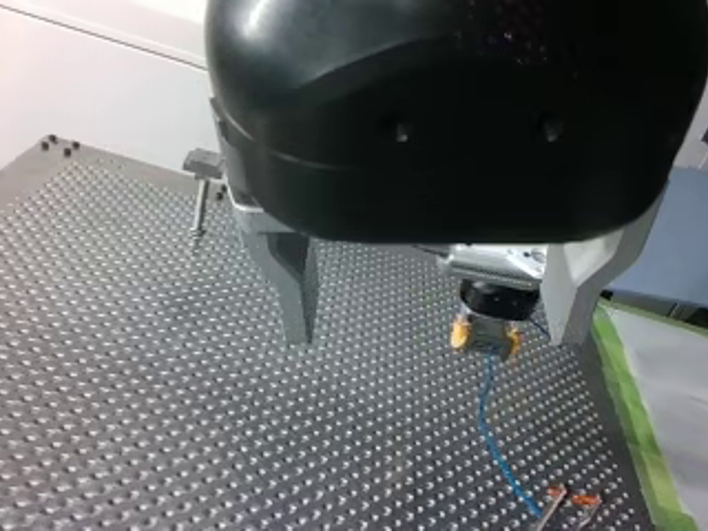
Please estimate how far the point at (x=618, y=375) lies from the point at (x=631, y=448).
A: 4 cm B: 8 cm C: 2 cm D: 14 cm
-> D: 14 cm
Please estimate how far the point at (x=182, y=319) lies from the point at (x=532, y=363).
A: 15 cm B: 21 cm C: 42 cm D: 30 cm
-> C: 42 cm
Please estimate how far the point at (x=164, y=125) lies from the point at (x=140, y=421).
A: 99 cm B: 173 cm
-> A: 99 cm
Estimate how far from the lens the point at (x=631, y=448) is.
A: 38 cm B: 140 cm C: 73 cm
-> C: 73 cm
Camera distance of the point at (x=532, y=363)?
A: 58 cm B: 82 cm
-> B: 82 cm
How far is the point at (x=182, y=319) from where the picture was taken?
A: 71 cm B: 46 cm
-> A: 71 cm
